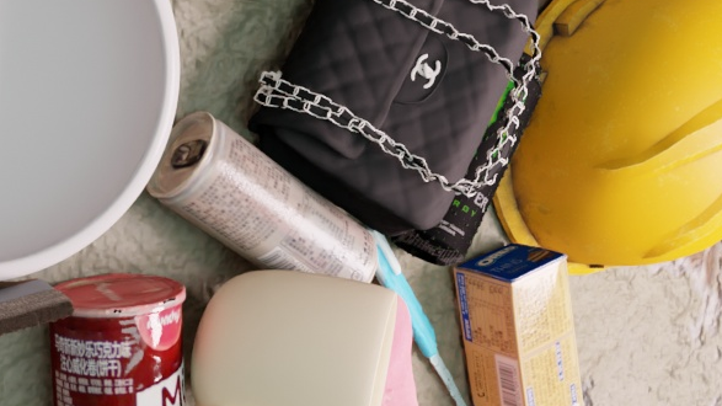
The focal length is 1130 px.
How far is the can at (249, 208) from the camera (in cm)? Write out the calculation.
Endpoints: (169, 141), (372, 280)
Physical size ≈ 13.6 cm
Size in the image = √((372 - 169)² + (280 - 141)²) = 246 px
Depth = focal length · physical size / size in the image = 1130 · 13.6 / 246 = 62.5 cm
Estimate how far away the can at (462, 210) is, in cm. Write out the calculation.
Endpoints: (542, 71), (401, 250)
Physical size ≈ 14.0 cm
Size in the image = √((542 - 401)² + (250 - 71)²) = 228 px
Depth = focal length · physical size / size in the image = 1130 · 14.0 / 228 = 69.4 cm
